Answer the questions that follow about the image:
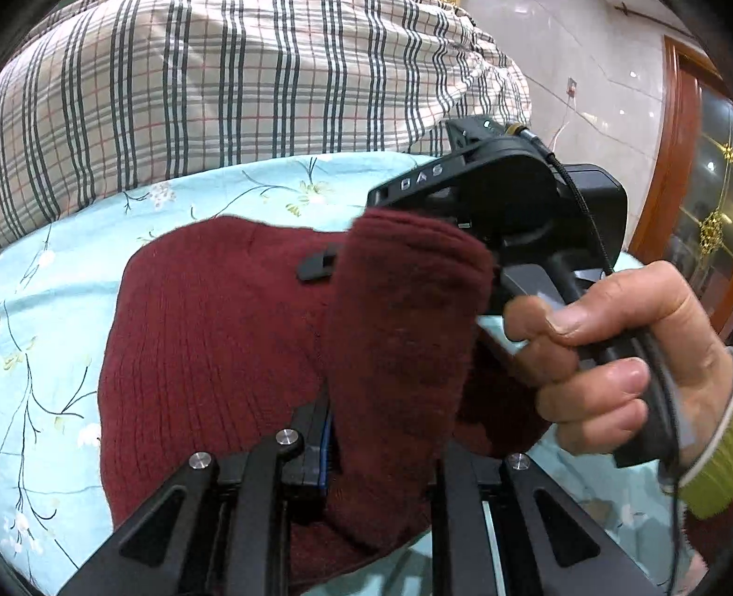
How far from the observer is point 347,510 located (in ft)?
0.236

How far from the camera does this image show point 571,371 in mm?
80

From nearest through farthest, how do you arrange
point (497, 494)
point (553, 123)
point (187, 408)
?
point (497, 494), point (187, 408), point (553, 123)

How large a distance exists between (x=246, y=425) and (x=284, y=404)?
0.019m

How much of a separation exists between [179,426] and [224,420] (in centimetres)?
2.0

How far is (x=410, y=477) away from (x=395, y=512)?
0.015 metres

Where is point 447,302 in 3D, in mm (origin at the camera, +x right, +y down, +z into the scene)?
(20, 1, 70)

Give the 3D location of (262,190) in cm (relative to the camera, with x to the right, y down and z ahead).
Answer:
(-13.1, -13.8, 33.3)

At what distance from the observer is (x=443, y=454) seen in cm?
7.3

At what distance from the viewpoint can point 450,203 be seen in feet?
0.334

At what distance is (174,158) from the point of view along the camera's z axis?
0.291m

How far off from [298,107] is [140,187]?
25.0 centimetres

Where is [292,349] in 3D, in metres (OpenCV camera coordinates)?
(-0.034, 0.024, 0.130)

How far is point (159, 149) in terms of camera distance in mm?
271

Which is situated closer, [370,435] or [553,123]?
[370,435]

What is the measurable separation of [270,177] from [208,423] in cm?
33.0

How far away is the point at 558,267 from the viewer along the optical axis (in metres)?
0.100

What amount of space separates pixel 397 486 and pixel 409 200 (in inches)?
3.83

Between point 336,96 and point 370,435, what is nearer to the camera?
point 370,435

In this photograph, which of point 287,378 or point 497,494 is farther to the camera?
point 287,378

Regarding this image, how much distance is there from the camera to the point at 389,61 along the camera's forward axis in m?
0.373

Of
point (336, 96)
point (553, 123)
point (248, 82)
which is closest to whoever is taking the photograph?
point (248, 82)

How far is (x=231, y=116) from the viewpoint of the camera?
0.302 meters
